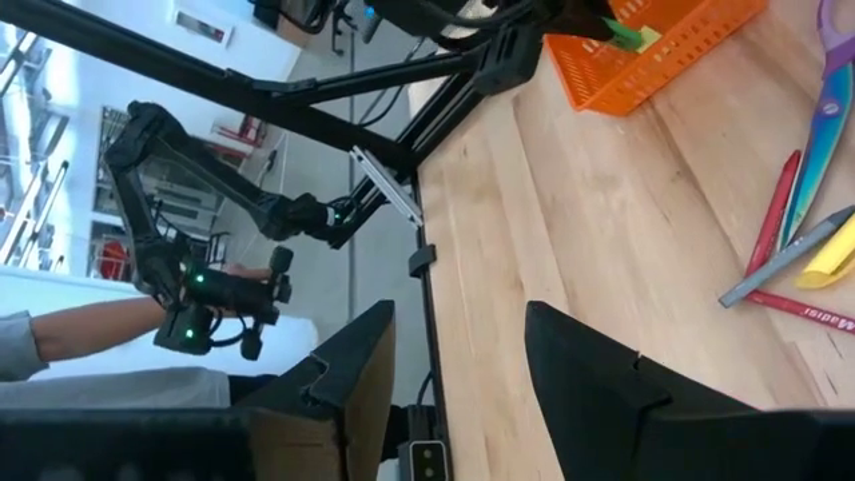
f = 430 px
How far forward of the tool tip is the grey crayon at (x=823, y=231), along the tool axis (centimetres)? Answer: 14.3
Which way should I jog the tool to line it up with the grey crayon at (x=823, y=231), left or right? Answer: right
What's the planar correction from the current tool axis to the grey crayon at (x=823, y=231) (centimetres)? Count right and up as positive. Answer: (22.5, -2.6)
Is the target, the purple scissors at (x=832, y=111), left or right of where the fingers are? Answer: right
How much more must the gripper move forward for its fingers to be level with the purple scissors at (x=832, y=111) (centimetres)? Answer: 17.6
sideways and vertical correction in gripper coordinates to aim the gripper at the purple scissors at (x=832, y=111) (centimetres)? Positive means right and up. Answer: (23.8, 4.0)
